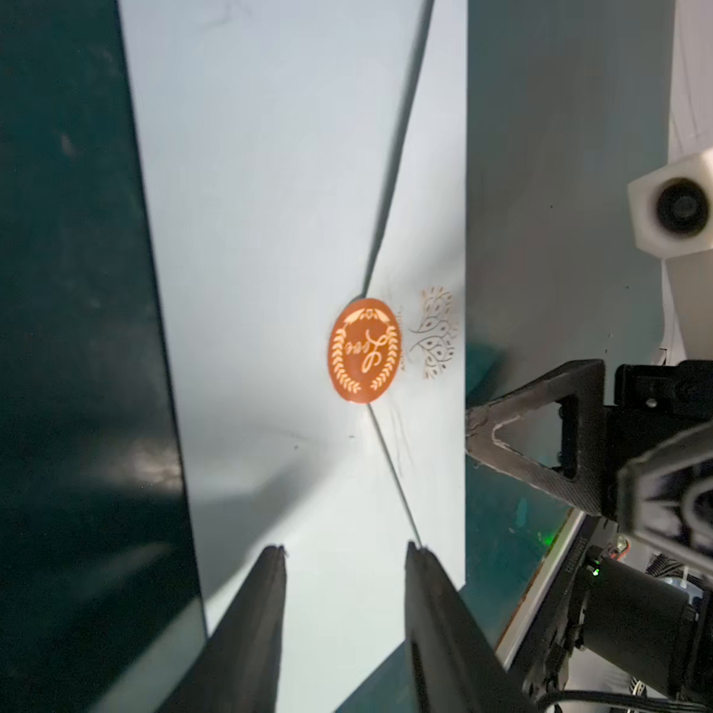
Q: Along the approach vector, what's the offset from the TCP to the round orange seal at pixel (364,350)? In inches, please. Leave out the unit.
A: 1.7
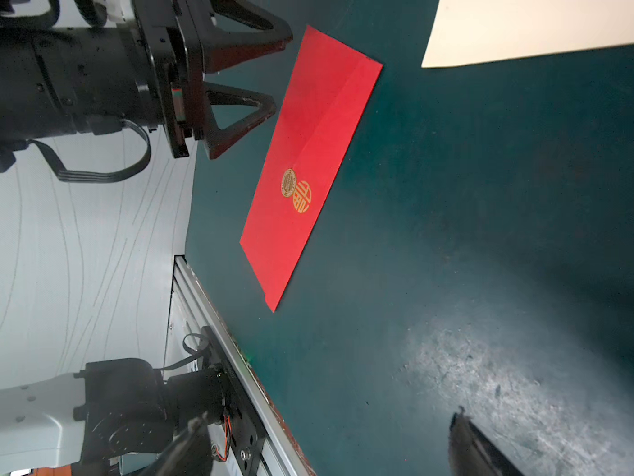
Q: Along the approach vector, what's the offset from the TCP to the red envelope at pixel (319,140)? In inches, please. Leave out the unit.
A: 8.0
